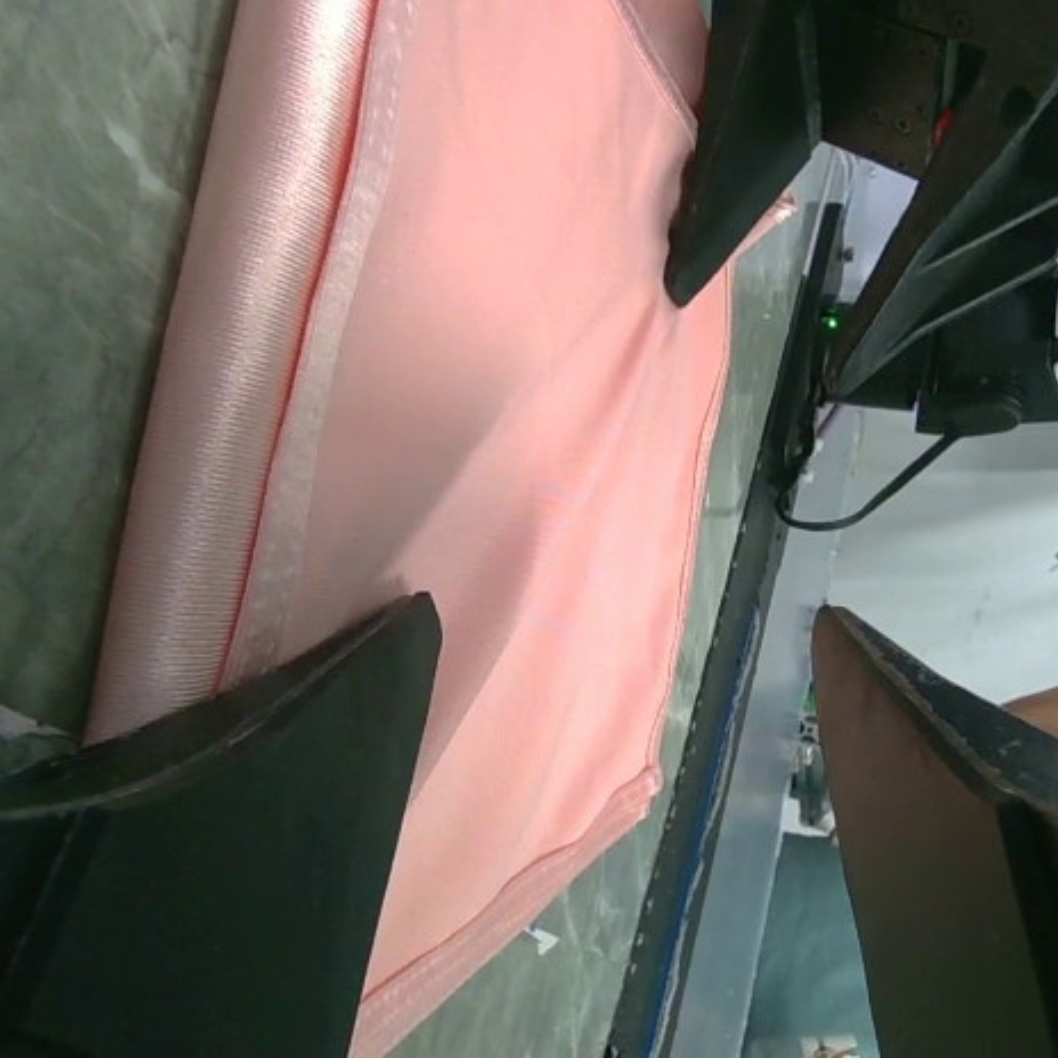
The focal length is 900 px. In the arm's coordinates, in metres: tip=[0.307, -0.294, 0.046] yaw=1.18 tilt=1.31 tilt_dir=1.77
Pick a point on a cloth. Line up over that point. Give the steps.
Cloth: at (436, 384)
Going straight down, the gripper lands at: (428, 593)
Gap right in the picture ~ 0.004 m
Gap up in the picture ~ 0.037 m
Picture right, in the arm's axes = (cos(yaw), sin(yaw)) = (cos(1.18), sin(1.18)) = (0.381, 0.925)
Picture up, in the arm's axes = (-sin(yaw), cos(yaw)) = (-0.925, 0.381)
Move = gap right * picture right + gap up * picture up = 0.004 * (0.381, 0.925) + 0.037 * (-0.925, 0.381) = (-0.033, 0.018) m
Goal = tip + move = (0.307, -0.294) + (-0.033, 0.018) = (0.274, -0.276) m
Length of the move = sqrt((-0.033)**2 + 0.018**2) = 0.038 m
Already lined up (within 0.02 m)? 0.038 >= 0.02, so no
